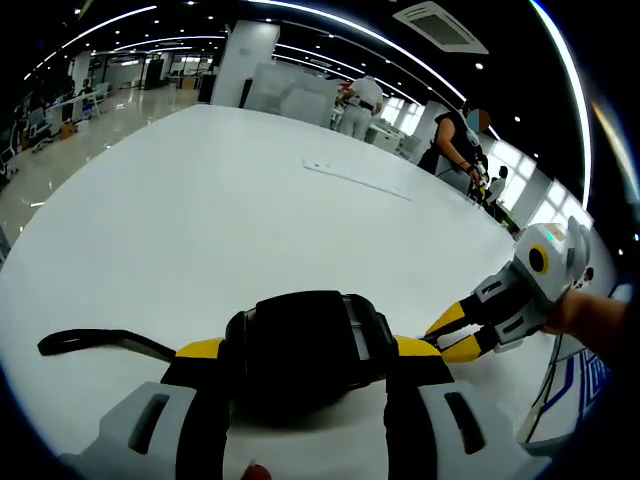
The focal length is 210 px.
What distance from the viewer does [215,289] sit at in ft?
0.517

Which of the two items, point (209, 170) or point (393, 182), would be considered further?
point (393, 182)

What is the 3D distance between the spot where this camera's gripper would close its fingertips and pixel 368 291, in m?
0.114

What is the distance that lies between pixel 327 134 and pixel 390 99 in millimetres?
6021

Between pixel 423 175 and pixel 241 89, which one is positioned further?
pixel 241 89

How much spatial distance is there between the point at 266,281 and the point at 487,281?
0.235 metres

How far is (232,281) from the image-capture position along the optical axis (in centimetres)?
17.0

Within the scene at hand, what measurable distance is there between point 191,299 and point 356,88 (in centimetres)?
282.1

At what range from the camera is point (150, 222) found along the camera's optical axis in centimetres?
17.7

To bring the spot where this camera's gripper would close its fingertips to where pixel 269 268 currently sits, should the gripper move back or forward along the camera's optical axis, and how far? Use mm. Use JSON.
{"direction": "forward", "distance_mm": 80}

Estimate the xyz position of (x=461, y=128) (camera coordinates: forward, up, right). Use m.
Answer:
(1.042, 0.798, 1.011)

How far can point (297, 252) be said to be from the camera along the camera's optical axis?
0.739ft

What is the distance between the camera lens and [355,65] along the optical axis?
427.2 cm

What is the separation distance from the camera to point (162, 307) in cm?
12.6

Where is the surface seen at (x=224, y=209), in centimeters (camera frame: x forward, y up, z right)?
(23.4, 4.1, -10.9)

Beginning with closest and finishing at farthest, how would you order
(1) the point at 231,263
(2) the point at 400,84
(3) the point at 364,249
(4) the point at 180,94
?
(1) the point at 231,263 < (3) the point at 364,249 < (4) the point at 180,94 < (2) the point at 400,84

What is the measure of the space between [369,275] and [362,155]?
1.998 feet

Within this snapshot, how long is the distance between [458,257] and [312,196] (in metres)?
0.331

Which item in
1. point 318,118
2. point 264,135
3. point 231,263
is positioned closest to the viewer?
point 231,263

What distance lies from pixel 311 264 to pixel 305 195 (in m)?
0.145

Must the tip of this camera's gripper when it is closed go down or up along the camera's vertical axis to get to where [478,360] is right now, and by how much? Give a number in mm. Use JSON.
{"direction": "down", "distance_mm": 95}

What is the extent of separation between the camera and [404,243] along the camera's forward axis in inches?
12.86

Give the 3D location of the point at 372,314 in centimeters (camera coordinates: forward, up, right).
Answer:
(9.2, -3.3, 2.6)

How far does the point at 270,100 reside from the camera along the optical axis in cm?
82.5

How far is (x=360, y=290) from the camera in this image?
0.215 m

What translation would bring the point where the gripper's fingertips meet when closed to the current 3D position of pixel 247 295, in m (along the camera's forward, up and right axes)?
(0.050, 0.016, -0.060)

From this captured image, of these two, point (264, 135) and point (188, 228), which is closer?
point (188, 228)
